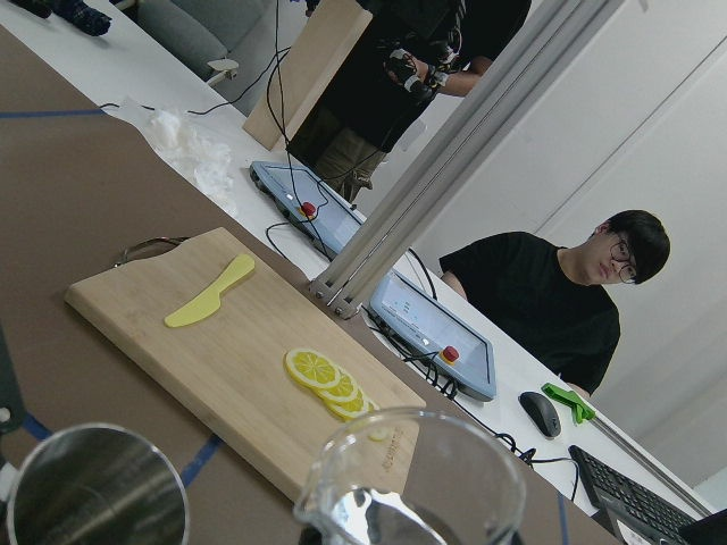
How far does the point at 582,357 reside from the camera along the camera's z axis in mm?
1535

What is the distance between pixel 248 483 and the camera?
0.409 meters

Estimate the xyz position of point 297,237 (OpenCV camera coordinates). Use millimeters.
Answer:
(-133, -64, 1027)

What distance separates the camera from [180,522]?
160mm

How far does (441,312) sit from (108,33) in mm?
999

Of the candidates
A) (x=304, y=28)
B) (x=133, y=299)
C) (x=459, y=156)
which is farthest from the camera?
(x=304, y=28)

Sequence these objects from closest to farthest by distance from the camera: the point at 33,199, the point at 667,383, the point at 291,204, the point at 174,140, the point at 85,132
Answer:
the point at 33,199
the point at 85,132
the point at 174,140
the point at 291,204
the point at 667,383

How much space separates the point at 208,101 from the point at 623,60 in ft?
5.830

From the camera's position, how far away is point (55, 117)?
2.036 feet

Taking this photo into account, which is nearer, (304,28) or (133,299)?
(133,299)

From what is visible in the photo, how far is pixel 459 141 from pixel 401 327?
1.487 feet

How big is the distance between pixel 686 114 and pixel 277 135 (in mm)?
1834

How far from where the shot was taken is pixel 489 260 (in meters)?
1.596

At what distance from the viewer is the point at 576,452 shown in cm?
107.3

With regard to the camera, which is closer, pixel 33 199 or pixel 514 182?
pixel 33 199

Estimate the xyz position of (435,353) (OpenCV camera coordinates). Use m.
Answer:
(0.128, 0.150, 0.952)

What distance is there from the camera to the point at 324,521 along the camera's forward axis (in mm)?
109

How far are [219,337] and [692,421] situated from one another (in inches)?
91.95

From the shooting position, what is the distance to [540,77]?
0.545 metres

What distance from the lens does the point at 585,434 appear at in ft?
3.952

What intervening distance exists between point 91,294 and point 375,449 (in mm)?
354

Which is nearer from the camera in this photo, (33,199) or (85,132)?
(33,199)

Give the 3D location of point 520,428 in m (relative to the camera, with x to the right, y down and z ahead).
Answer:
(0.301, 0.305, 1.013)
